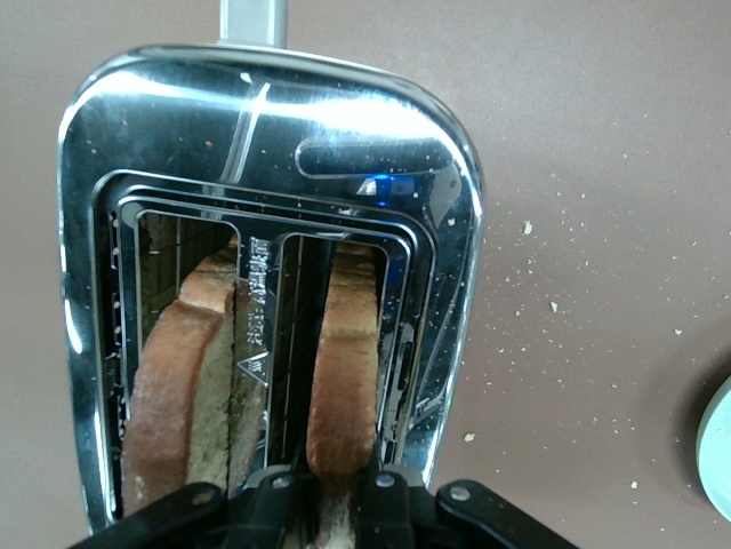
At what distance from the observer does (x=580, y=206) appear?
12.39 inches

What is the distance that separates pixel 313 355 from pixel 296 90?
110 mm

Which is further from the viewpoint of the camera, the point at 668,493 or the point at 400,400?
the point at 668,493

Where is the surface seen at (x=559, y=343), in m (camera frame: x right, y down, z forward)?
(0.150, 0.051, 0.348)

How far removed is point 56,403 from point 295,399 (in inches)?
13.42

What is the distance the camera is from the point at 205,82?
0.14m

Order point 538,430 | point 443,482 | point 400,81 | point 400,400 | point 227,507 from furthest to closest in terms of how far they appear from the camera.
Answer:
1. point 443,482
2. point 538,430
3. point 400,400
4. point 400,81
5. point 227,507

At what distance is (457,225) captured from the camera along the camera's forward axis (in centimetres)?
14.4

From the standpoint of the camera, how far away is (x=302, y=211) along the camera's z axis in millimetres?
146

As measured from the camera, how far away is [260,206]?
146 mm

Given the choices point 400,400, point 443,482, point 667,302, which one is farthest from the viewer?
point 443,482

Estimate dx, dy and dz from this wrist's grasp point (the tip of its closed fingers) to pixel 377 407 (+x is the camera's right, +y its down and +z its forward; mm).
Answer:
(13, -14, 3)

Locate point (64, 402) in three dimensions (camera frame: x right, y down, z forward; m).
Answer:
(-0.280, 0.112, 0.403)

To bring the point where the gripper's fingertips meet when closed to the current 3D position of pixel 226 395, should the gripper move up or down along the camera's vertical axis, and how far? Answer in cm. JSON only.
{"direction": "up", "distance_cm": 2.1}

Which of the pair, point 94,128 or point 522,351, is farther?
point 522,351

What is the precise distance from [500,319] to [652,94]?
0.603ft

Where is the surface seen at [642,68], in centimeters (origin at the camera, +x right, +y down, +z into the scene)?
(17.8, -13.7, 28.5)

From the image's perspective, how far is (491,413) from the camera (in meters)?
0.37

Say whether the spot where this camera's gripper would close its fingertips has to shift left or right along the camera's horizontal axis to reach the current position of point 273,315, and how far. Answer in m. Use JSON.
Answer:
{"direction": "left", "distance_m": 0.024}

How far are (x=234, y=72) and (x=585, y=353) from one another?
0.33 m

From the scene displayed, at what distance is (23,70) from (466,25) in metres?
0.31

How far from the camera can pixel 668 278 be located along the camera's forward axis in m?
0.33

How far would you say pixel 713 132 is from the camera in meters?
0.29

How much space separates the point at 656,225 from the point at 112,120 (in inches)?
13.27

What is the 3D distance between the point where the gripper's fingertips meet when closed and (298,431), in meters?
0.04

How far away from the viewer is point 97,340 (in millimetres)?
167

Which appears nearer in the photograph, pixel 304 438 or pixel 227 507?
pixel 227 507
